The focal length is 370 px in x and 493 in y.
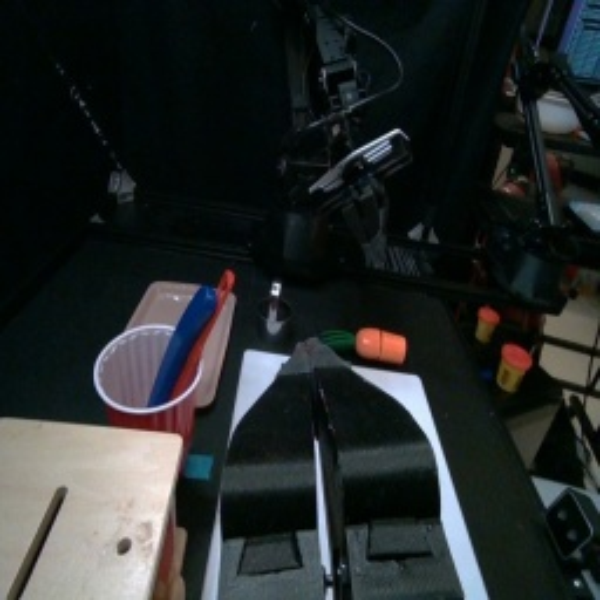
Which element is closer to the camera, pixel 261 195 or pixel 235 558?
pixel 235 558

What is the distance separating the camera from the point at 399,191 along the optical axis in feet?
2.846

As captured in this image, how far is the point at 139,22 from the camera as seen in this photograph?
2.491 feet

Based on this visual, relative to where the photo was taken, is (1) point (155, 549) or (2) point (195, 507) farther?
(2) point (195, 507)

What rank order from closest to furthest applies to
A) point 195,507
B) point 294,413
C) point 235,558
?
point 235,558 → point 294,413 → point 195,507

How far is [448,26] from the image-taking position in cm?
74.0

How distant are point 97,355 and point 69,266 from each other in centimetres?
20.6

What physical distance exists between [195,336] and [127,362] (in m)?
0.082

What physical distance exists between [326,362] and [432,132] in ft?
2.684

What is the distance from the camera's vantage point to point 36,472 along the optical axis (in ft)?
0.852

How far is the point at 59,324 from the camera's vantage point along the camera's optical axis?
0.530 m

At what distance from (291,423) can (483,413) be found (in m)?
0.528

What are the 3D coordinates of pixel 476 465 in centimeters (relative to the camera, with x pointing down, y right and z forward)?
(15.4, 23.3, 46.0)

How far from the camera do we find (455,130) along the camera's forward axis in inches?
31.36

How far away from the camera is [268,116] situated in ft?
2.626

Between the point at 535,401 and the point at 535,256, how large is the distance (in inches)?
10.81

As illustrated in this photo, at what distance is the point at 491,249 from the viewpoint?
815mm

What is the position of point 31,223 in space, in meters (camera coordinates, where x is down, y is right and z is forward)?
(-0.098, -0.432, 0.596)

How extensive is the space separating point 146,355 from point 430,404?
1.266 ft

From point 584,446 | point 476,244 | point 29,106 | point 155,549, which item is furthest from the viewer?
point 584,446

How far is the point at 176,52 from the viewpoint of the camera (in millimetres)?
773

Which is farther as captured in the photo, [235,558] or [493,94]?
[493,94]

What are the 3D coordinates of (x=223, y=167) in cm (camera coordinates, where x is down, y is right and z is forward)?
(-23.7, -16.2, 84.8)
